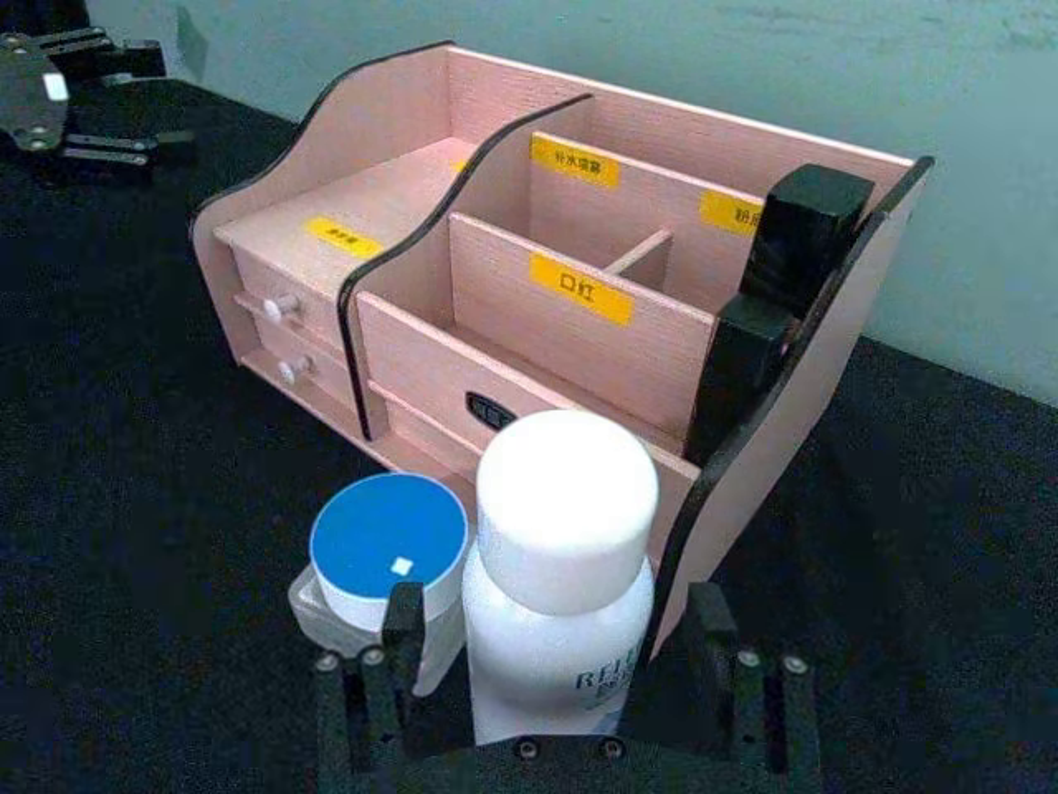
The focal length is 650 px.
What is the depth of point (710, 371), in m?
0.216
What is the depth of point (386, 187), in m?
0.362
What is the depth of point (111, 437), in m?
0.326
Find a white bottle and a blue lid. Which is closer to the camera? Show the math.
White bottle: at (556, 574), depth ≈ 12.0 cm
Blue lid: at (387, 530), depth ≈ 22.3 cm
Comparison: 12.0 < 22.3
Closer to the camera: white bottle
